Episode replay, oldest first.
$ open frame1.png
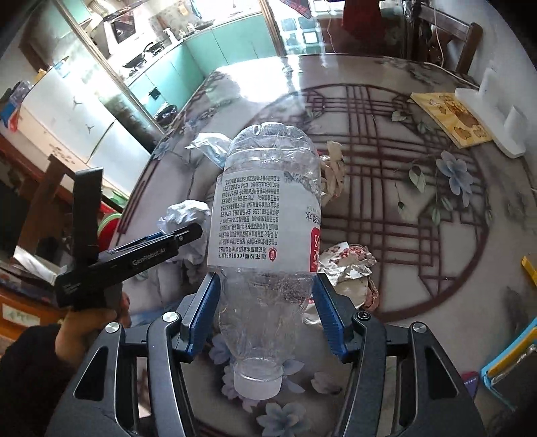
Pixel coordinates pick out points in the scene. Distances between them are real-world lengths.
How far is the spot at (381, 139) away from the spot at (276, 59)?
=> 433 millimetres
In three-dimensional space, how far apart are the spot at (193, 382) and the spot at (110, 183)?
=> 1762 millimetres
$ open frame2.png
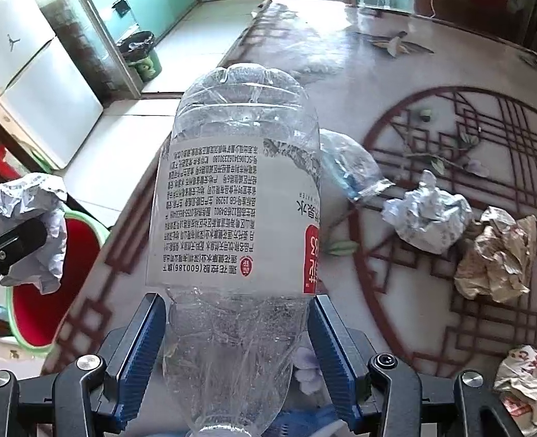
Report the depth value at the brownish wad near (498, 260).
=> 203 millimetres
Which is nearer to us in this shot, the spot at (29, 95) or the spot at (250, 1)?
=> the spot at (29, 95)
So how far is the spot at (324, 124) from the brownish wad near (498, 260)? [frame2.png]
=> 242 millimetres
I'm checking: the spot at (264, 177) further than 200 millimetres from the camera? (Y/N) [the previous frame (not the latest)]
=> N
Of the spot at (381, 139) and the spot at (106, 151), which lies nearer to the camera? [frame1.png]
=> the spot at (381, 139)
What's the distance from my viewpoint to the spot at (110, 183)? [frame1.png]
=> 1361 millimetres
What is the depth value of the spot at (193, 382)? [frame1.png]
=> 189 millimetres
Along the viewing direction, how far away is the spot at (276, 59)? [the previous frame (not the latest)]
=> 473 millimetres
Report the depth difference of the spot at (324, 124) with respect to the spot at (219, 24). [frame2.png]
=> -1672 millimetres
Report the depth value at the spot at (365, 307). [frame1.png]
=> 174 millimetres
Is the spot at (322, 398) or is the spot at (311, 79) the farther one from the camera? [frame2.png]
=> the spot at (311, 79)
